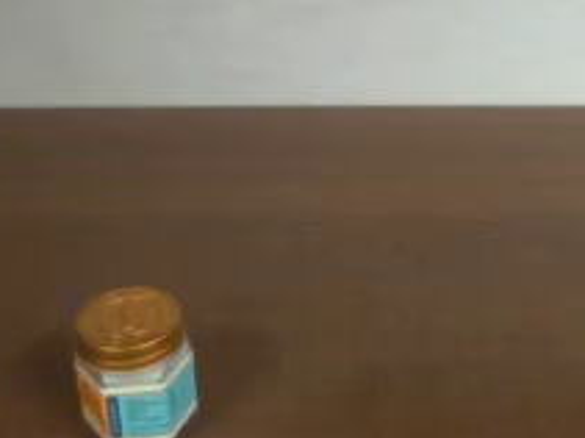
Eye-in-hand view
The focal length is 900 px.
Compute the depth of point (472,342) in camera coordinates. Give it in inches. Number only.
15.8
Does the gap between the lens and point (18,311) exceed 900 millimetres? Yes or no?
no
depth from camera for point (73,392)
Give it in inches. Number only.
14.9
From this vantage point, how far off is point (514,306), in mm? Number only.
424
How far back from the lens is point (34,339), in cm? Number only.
40.8
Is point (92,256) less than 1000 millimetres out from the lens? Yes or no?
yes
